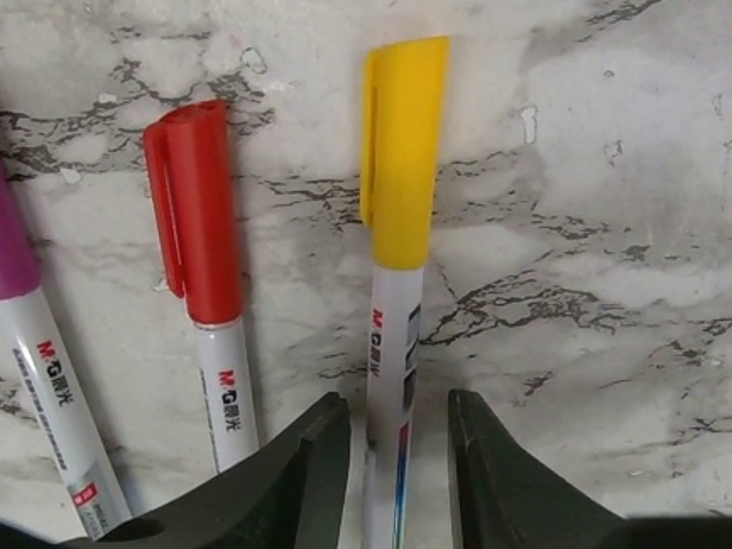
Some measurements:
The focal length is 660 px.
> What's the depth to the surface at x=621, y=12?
4.6 in
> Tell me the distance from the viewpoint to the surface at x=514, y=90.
4.8 in
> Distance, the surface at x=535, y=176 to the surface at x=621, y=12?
1.3 in
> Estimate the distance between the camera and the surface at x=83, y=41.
5.0 in
